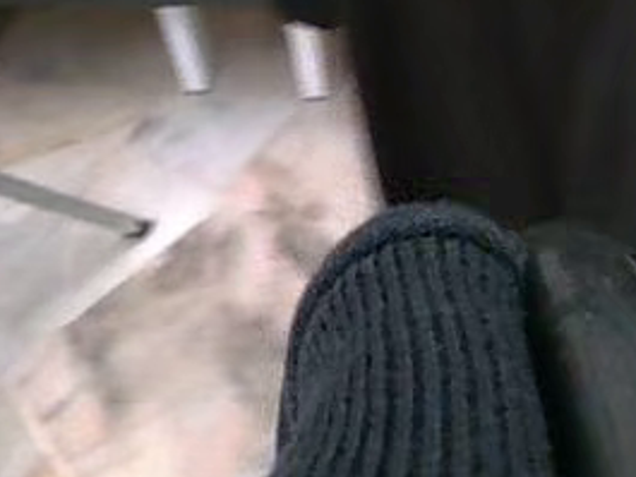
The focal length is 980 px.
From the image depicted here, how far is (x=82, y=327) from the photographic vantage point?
1131 mm

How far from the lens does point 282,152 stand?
129.8cm

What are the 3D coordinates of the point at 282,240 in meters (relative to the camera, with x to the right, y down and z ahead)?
(-0.043, 0.002, 1.178)

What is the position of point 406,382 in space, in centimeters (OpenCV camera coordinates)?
(0.6, 1.0, 6.7)

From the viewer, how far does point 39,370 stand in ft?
3.589

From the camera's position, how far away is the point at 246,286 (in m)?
1.135

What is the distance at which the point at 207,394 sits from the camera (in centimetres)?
103.0

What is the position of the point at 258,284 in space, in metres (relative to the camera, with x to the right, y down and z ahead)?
(-0.069, 0.052, 1.132)

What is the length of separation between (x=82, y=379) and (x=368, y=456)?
1.051 meters

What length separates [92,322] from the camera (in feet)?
3.714

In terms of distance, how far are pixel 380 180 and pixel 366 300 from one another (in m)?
0.659

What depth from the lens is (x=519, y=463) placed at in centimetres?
6.6

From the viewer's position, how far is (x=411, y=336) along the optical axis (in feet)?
0.229

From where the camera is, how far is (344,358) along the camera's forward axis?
2.70 inches

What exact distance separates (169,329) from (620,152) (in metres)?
0.776

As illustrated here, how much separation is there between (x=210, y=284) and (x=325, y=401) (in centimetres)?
108.6
